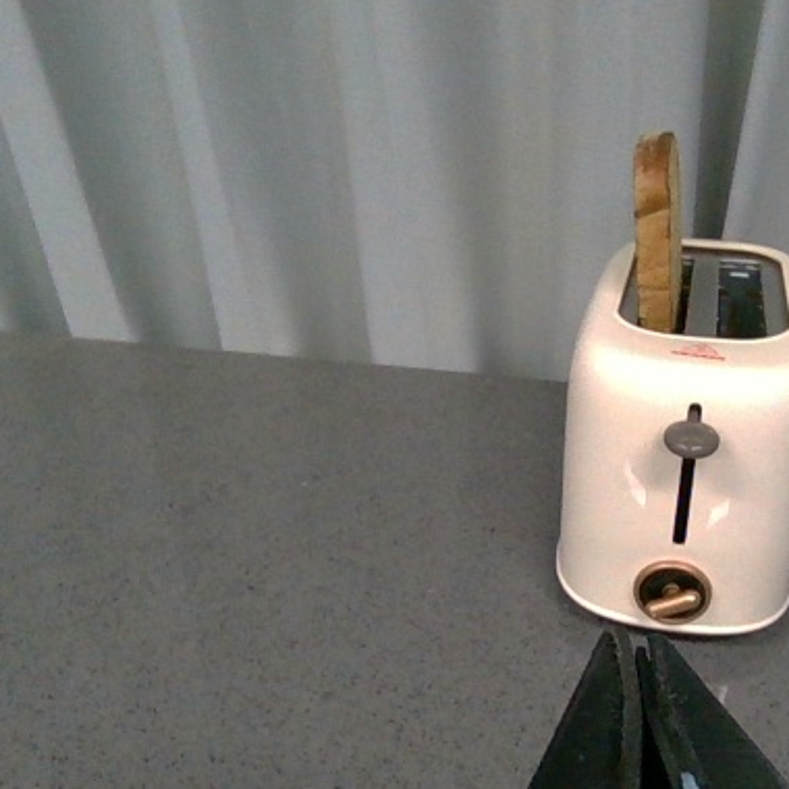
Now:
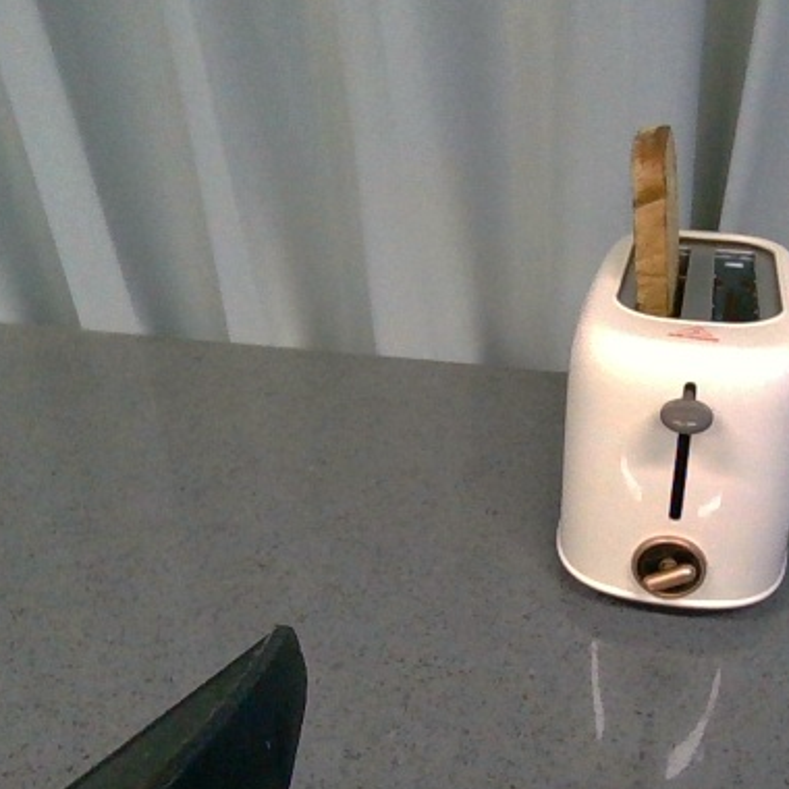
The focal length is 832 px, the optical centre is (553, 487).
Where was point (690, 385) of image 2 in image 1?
[695, 406]
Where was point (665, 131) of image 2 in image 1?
[668, 138]
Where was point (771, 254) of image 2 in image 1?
[778, 264]
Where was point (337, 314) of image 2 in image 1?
[331, 321]
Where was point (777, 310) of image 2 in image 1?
[785, 325]
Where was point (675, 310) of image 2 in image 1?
[679, 323]
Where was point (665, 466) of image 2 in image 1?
[668, 489]
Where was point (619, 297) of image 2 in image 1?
[621, 312]
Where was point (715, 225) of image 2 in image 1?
[719, 231]
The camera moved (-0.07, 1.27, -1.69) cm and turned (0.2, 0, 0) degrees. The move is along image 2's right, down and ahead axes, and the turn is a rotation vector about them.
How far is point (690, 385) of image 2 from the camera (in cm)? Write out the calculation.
In image 1: (695, 406)
Lens distortion: small
With the camera's turn undone = (695, 406) rotated by (-0.2, 0, 0) degrees = (695, 409)
Shift in y = 409 - 385 = 24 px
Pixels from centre = 409 - 487 = -78 px
Depth = (focal length × move down - pixels from centre × move ahead) / shift = (832 × 1.27 - (-78) × (-1.69)) / 24 = (1056.64 - 131.82) / 24 = 924.82 / 24 = 38.5 cm
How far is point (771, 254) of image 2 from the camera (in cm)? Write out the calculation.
In image 1: (778, 264)
Lens distortion: small
With the camera's turn undone = (778, 264) rotated by (-0.2, 0, 0) degrees = (778, 267)
Shift in y = 267 - 254 = 13 px
Pixels from centre = 267 - 487 = -220 px
Depth = (focal length × move down - pixels from centre × move ahead) / shift = (832 × 1.27 - (-220) × (-1.69)) / 13 = (1056.64 - 371.8) / 13 = 684.84 / 13 = 52.7 cm
